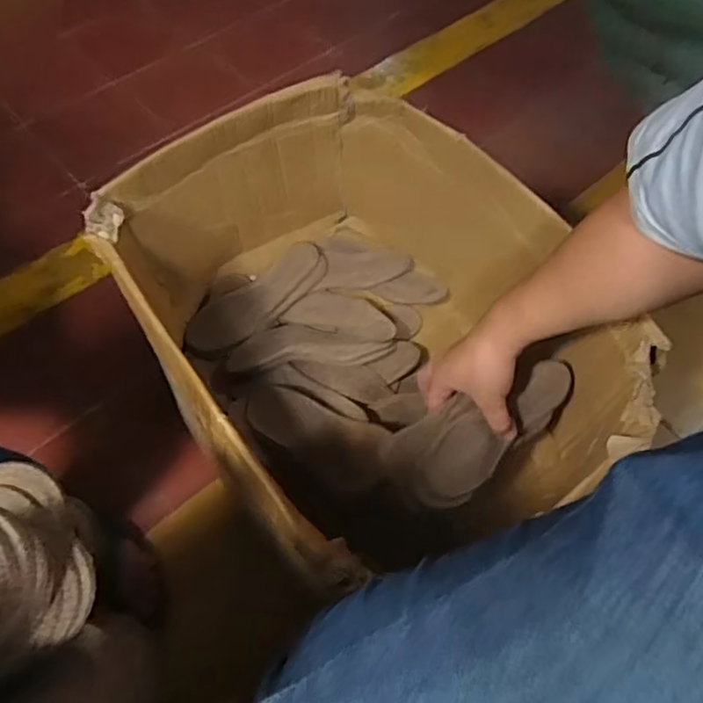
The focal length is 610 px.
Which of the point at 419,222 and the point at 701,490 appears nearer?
the point at 701,490

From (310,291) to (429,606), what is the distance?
730 mm

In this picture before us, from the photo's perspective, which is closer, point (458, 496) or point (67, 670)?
point (67, 670)

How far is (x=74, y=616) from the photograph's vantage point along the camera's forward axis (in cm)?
26.8

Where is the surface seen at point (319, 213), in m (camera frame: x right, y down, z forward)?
(-0.052, -0.224, 0.992)

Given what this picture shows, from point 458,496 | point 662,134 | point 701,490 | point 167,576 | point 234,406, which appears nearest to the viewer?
point 701,490

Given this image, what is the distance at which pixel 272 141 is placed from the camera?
82.3 centimetres

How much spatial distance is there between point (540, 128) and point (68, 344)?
38.52 inches

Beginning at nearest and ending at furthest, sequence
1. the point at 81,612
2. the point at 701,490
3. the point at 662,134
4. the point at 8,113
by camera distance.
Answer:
the point at 81,612 < the point at 701,490 < the point at 662,134 < the point at 8,113

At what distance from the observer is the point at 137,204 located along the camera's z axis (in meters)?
0.744

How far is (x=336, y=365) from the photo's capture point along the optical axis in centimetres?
86.4

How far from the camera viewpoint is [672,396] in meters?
0.961

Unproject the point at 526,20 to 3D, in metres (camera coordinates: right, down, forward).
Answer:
(0.402, -0.758, 1.407)

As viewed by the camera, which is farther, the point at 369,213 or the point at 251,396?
the point at 369,213

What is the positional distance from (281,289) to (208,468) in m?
0.290

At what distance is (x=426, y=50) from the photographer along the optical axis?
1.355 metres

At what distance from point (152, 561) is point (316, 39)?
119.5cm

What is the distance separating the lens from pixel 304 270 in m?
0.968

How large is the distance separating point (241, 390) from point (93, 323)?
0.970 feet

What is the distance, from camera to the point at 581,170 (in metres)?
1.224

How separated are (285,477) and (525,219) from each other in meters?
0.440

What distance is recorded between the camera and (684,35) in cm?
100.0

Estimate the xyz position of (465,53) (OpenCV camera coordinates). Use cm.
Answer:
(25.7, -67.3, 138.6)
